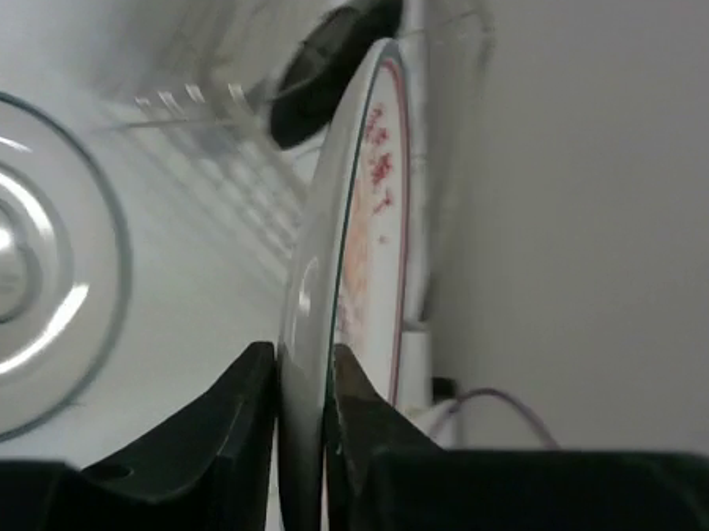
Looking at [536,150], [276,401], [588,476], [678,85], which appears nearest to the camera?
[588,476]

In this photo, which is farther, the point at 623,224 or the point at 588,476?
the point at 623,224

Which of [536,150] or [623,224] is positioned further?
[536,150]

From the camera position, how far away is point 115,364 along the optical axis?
377 millimetres

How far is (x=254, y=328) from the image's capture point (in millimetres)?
501

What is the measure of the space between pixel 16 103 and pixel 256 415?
0.300m

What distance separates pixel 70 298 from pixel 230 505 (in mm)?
312

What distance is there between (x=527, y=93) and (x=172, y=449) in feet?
2.462

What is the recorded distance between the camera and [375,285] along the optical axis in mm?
243

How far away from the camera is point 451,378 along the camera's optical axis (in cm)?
80.7

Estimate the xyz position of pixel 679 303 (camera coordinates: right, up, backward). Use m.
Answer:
(0.341, -0.040, -0.661)

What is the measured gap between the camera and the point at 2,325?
1.025ft

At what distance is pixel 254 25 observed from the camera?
0.366m

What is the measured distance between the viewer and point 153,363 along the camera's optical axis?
404 mm

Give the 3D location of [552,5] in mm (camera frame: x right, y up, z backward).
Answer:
(231, 304, -740)

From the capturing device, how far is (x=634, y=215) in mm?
687

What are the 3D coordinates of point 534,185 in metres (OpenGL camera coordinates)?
(0.214, 0.095, -0.750)

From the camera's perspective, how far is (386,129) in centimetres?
22.6

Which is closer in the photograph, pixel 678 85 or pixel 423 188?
pixel 678 85

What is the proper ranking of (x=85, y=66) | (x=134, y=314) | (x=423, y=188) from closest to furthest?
(x=85, y=66)
(x=134, y=314)
(x=423, y=188)

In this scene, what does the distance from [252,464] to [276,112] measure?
0.368m

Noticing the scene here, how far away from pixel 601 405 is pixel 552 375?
6.2 centimetres

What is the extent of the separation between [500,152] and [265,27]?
18.38 inches
